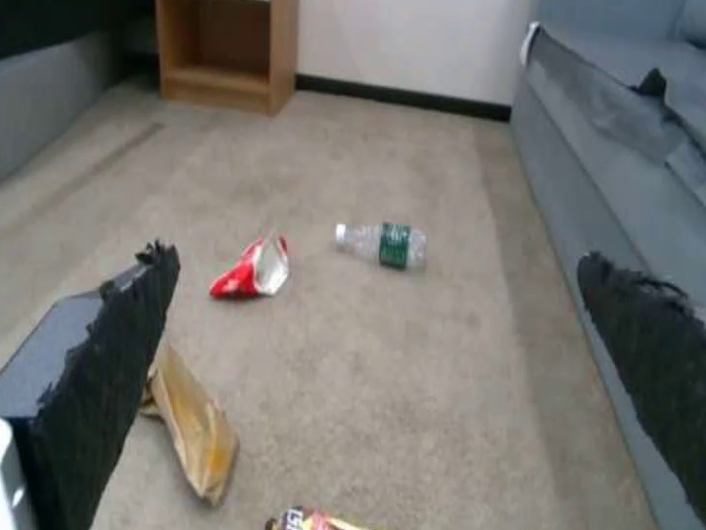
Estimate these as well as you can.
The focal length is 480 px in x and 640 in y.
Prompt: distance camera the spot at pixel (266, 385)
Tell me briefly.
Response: That's 0.663 m.

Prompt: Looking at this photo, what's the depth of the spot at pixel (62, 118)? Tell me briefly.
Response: Its depth is about 1.243 m.

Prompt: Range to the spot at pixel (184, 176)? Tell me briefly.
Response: The spot at pixel (184, 176) sits about 1.148 m away.

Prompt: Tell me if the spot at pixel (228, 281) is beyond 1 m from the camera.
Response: no

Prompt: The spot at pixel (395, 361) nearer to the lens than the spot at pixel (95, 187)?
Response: yes

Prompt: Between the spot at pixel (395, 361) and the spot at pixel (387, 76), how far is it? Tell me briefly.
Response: Approximately 1.229 m.

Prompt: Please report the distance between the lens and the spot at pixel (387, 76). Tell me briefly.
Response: I'd estimate 1.781 m.

